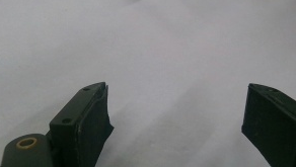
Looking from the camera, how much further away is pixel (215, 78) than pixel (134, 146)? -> 0.030 meters
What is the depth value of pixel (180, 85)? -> 0.137 meters
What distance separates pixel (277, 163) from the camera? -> 0.073 meters
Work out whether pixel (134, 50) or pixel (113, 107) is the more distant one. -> Pixel (134, 50)
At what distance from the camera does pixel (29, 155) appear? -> 0.060 meters
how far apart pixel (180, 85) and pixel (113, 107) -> 0.044 meters
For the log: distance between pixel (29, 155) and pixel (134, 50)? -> 0.098 meters
